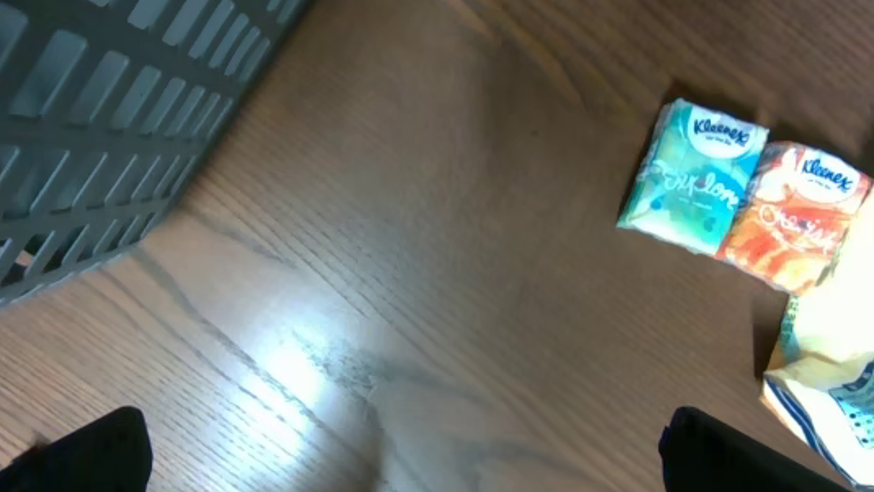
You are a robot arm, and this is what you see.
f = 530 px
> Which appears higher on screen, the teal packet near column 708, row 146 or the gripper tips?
the teal packet near column 708, row 146
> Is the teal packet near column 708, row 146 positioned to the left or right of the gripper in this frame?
right
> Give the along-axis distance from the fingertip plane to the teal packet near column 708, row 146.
approx. 207 mm
